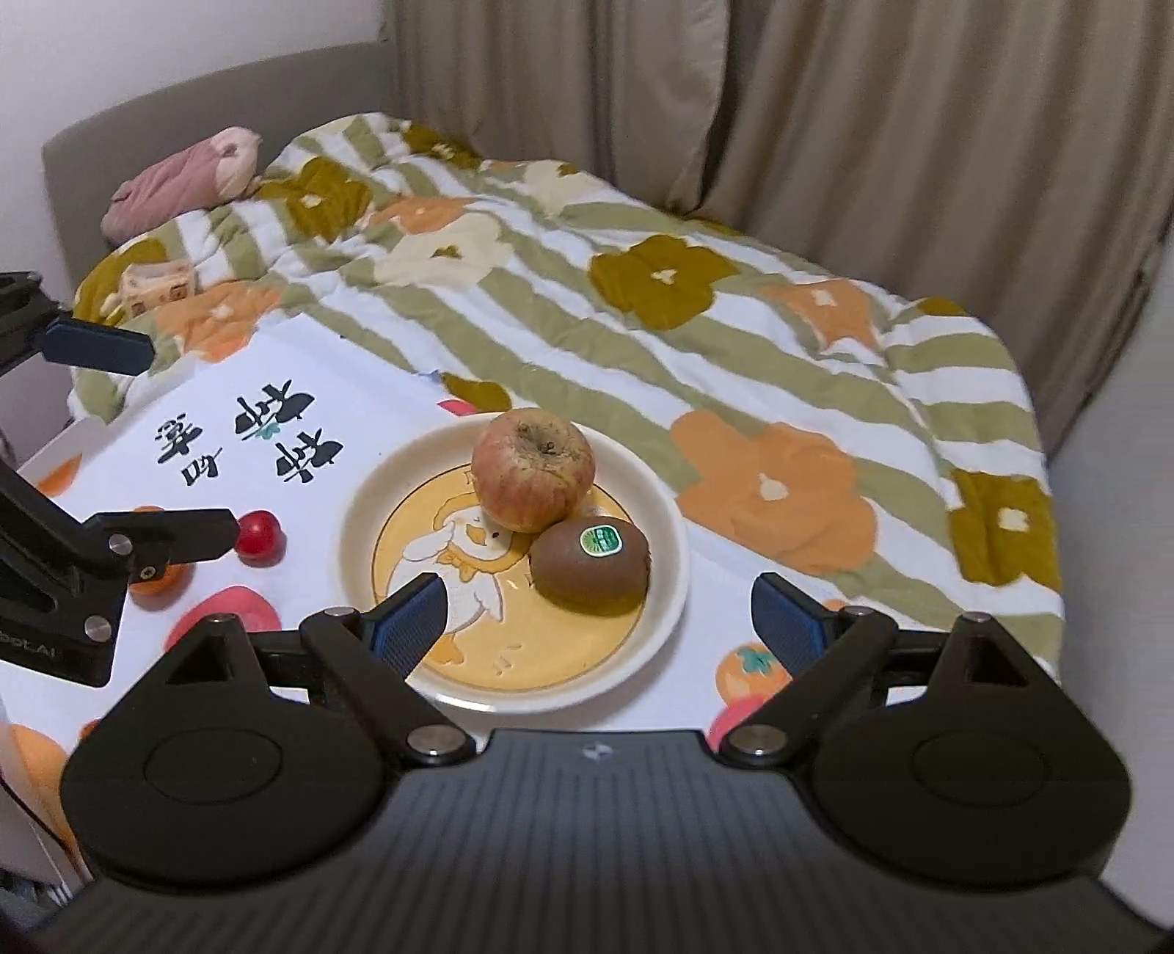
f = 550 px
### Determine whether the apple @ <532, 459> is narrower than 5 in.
yes

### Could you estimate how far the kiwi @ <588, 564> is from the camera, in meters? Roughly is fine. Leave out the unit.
0.28

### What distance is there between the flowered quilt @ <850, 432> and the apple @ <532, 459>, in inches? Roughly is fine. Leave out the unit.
21

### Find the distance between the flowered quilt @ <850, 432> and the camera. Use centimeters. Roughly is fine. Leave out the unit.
68

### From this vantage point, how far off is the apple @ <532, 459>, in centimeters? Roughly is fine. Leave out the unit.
29

